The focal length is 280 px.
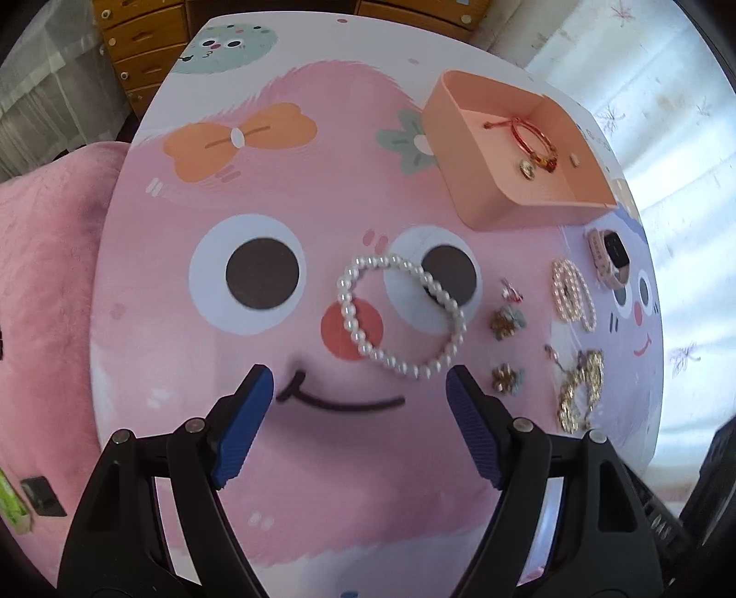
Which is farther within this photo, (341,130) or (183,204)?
(341,130)

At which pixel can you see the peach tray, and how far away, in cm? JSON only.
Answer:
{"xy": [474, 158], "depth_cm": 15.2}

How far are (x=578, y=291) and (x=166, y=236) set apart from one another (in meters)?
0.318

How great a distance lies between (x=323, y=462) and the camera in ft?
0.438

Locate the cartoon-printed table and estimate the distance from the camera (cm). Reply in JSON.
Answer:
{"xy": [285, 193], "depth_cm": 16.2}

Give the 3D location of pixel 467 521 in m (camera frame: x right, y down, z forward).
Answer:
(0.076, 0.165, 0.139)

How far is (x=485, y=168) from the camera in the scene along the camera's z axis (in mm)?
144

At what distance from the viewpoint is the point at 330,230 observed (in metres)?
0.163

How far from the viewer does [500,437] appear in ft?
0.217

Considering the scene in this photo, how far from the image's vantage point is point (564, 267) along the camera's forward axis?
19.6 centimetres

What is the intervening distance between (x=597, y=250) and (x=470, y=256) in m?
0.169

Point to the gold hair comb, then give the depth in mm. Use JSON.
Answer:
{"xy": [579, 391], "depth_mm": 181}

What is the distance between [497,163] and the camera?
0.204 meters

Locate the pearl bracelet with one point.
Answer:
(399,316)

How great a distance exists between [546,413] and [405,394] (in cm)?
12.5

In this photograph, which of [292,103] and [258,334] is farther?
[292,103]

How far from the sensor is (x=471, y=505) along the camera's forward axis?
14.3 centimetres

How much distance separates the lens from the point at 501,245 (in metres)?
0.188

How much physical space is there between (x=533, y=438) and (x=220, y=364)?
144mm

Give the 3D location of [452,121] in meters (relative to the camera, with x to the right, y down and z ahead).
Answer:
(0.062, -0.113, 0.159)

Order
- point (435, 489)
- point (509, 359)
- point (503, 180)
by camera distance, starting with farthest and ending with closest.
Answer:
point (503, 180), point (509, 359), point (435, 489)

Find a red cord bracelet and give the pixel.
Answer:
(529, 138)
